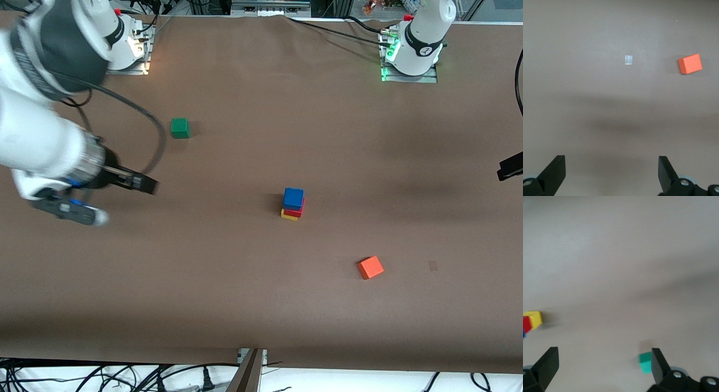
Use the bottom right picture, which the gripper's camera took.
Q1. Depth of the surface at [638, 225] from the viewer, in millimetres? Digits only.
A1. 466

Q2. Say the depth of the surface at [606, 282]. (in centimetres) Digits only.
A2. 52.2

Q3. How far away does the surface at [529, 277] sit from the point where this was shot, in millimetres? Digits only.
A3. 530

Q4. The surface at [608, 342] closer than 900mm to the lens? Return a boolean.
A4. true

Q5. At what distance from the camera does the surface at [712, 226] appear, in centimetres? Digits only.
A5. 45.8

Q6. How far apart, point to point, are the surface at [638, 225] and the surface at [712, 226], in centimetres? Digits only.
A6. 21.4

